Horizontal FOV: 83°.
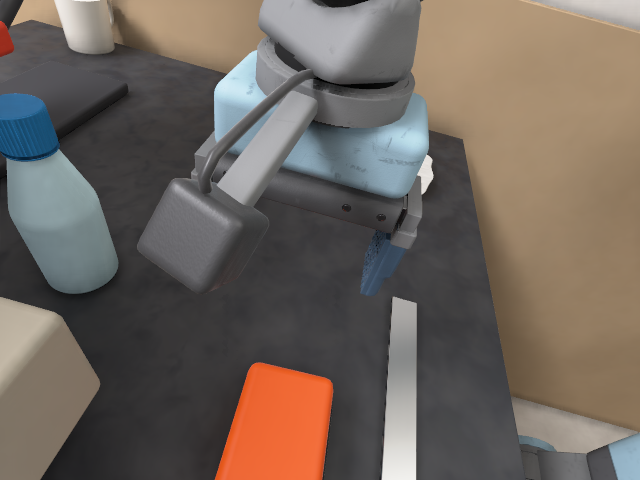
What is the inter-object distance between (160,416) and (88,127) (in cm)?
42.7

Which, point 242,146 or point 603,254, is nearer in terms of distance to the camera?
point 242,146

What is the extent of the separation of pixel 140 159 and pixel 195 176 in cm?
34.9

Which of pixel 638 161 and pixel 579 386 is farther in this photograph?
pixel 579 386

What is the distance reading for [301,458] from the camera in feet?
0.78

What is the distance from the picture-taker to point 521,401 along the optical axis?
1.39 m

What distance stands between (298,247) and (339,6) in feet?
1.03

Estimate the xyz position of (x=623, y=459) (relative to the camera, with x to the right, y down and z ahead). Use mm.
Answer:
(538, 389, 637)

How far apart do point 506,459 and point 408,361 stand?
0.11 meters

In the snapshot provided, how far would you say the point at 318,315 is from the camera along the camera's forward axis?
0.37m

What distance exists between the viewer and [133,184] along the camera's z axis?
17.55 inches

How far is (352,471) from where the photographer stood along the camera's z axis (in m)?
0.28

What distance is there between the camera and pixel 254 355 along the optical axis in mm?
324

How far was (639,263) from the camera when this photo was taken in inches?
34.05

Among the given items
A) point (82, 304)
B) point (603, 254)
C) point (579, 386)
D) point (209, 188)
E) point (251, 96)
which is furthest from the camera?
point (579, 386)

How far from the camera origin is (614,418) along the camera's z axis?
1.36m

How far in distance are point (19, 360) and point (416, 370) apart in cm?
29.5

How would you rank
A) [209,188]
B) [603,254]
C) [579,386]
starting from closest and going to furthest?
[209,188], [603,254], [579,386]

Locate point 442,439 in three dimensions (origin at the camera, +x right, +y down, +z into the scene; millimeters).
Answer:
(104, 169, 304)

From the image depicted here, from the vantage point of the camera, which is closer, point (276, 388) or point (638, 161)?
point (276, 388)

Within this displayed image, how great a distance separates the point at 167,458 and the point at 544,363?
51.72 inches

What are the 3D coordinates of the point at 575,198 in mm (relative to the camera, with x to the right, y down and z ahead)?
(556, -90, 783)

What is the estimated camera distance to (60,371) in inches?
7.49
